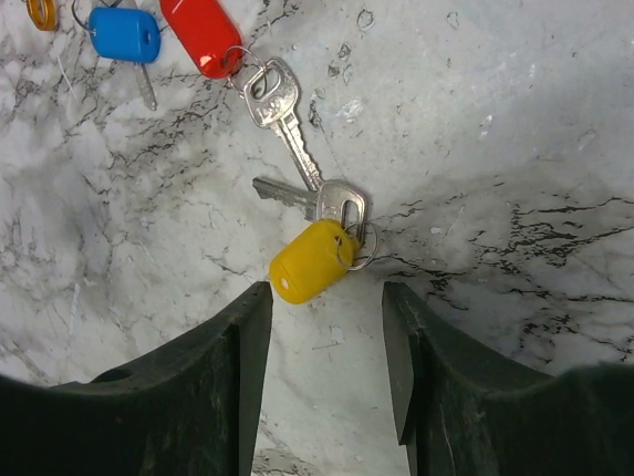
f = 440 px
Should a person facing the camera turn left to look at the red-tagged key at x=191, y=8?
no
If you scanned the image starting at its left edge, which would you reach last, the yellow-tagged key at x=307, y=267 or the glossy blue-tagged key at x=125, y=34?
the yellow-tagged key
When a scanner sweeps this picture from top to bottom, does it reach the yellow-tagged key at x=307, y=267 later than the red-tagged key at x=191, y=8?
yes
After applying np.flipud to the image, which would appear lower, the yellow-tagged key at x=307, y=267 or the red-tagged key at x=191, y=8?
the red-tagged key
If the yellow-tagged key at x=307, y=267 were slid straight toward the red-tagged key at x=191, y=8, would it move right or left across the image?
left
